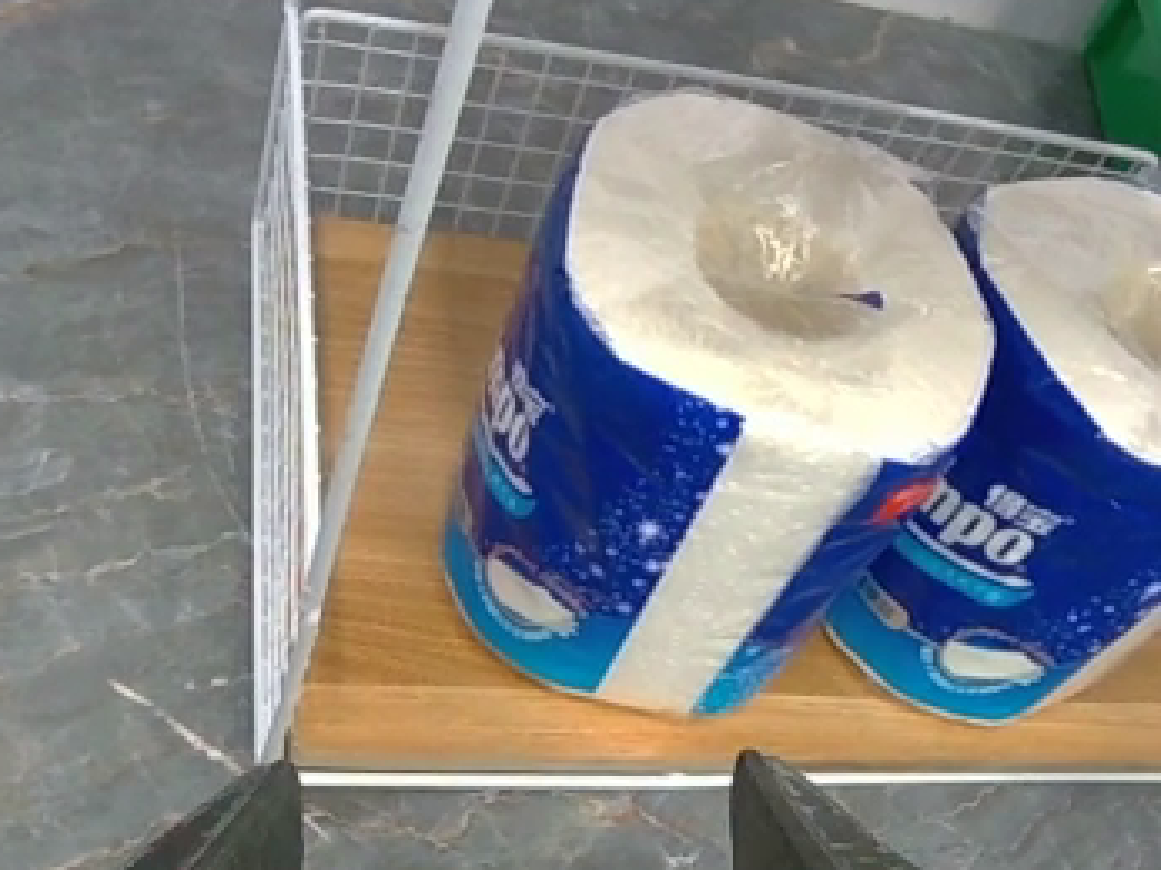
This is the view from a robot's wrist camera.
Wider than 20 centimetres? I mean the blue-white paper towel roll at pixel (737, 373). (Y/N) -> N.
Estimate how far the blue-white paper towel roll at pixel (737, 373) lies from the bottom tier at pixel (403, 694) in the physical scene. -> Around 12.3 centimetres, point to point.
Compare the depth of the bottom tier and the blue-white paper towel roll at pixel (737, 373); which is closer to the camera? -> It looks like the blue-white paper towel roll is nearer.
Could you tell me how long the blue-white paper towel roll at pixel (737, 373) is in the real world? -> That's around 14.2 centimetres.
